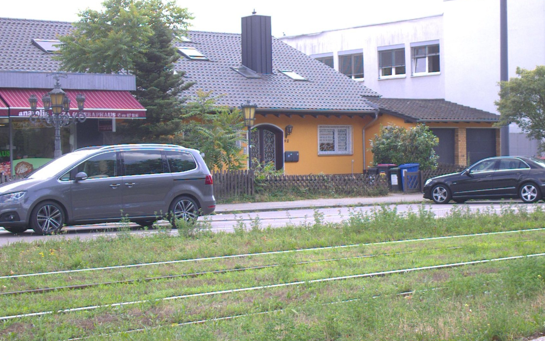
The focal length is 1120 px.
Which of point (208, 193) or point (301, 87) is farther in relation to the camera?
point (301, 87)

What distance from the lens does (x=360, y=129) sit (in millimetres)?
49487

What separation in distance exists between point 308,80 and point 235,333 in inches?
1655

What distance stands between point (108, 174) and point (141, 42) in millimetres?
16184

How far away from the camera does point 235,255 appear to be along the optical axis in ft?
52.7

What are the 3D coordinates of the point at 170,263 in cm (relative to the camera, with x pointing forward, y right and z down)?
(1506, -138, 124)

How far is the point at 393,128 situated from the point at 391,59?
63.2 feet

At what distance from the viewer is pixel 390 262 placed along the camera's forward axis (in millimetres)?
14709

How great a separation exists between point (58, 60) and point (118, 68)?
261 inches

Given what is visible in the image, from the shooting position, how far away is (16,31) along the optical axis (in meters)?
45.9

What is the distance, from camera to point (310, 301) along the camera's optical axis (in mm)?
11139

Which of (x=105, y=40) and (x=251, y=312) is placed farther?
(x=105, y=40)

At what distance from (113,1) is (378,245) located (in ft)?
80.5

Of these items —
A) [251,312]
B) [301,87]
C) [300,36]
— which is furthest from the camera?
[300,36]

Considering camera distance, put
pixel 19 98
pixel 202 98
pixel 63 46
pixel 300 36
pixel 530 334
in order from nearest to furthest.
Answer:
1. pixel 530 334
2. pixel 19 98
3. pixel 202 98
4. pixel 63 46
5. pixel 300 36

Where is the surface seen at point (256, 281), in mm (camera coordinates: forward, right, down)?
(12703, -180, 1257)

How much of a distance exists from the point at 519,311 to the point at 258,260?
628 centimetres

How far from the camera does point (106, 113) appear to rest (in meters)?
35.4

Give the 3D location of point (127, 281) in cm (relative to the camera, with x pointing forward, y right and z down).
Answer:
(1316, -171, 130)

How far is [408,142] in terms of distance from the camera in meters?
41.9

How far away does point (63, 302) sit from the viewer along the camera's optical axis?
10.9m

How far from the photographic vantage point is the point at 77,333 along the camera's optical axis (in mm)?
8908
